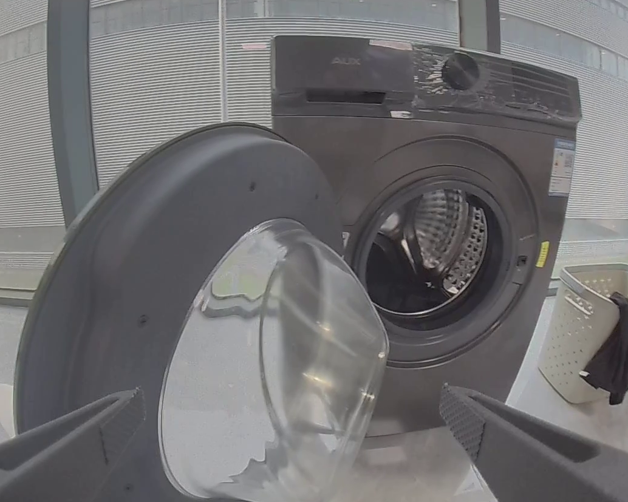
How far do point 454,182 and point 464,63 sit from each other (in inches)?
7.65

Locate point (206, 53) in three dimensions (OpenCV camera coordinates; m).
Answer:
(-0.359, -0.680, 0.924)

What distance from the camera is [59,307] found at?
12.9 centimetres

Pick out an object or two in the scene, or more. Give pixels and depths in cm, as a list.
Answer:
- open door (189, 339): 19.6 cm

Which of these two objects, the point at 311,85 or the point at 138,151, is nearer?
the point at 311,85

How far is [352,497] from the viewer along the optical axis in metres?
0.570

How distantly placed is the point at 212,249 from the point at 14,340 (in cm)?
139.1

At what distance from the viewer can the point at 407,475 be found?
61.9cm

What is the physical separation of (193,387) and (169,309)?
0.059 m

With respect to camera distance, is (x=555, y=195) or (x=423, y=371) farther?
(x=423, y=371)

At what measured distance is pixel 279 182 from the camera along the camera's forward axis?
0.901 feet

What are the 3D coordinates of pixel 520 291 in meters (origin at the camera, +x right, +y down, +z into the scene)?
(0.437, 0.088, 0.608)

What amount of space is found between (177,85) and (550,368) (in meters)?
1.557

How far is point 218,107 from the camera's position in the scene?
99.3 cm

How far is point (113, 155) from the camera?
99.9 cm

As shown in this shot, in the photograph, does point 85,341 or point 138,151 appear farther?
point 138,151

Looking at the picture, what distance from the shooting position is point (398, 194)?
505mm

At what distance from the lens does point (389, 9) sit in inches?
36.37
